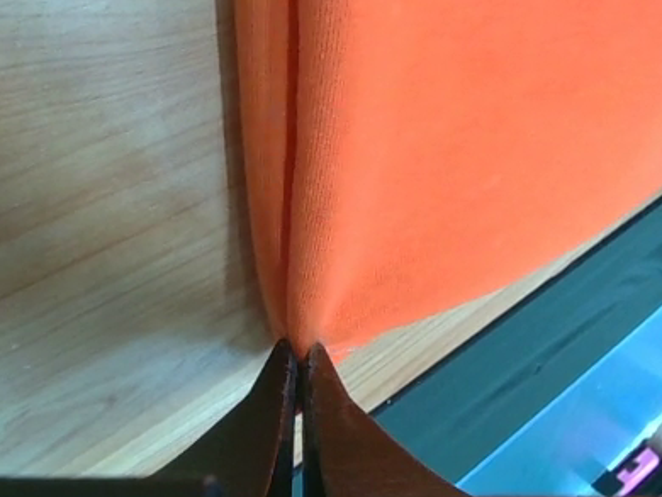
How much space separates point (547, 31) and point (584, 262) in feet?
0.470

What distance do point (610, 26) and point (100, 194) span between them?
0.426 ft

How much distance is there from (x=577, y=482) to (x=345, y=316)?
1.872 ft

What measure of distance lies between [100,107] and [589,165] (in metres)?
0.157

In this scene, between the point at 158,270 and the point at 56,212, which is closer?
the point at 56,212

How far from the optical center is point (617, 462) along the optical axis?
0.755 meters

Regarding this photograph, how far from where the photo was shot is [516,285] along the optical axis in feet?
0.779

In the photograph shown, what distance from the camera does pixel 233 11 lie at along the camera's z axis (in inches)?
3.81

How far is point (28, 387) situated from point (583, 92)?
0.147 metres

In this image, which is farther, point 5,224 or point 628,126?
point 628,126

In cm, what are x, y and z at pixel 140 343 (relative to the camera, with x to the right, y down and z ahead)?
(-3.6, 1.8, 12.3)

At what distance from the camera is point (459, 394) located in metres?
0.257

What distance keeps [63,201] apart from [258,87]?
0.113 feet

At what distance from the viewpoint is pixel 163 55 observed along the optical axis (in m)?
0.093

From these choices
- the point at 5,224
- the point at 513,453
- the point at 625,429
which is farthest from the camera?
the point at 625,429

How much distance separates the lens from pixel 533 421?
0.359 m

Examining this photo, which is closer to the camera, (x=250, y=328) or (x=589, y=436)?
(x=250, y=328)

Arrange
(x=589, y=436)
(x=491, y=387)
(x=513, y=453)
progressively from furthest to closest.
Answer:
(x=589, y=436) > (x=513, y=453) > (x=491, y=387)

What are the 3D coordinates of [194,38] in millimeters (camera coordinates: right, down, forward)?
(-20, -30, 95)

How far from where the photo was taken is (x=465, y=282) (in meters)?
0.194

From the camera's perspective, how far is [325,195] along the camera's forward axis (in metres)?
0.123

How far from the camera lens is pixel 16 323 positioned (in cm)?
10.1

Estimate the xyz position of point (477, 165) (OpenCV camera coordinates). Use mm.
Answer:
(35, -20, 161)
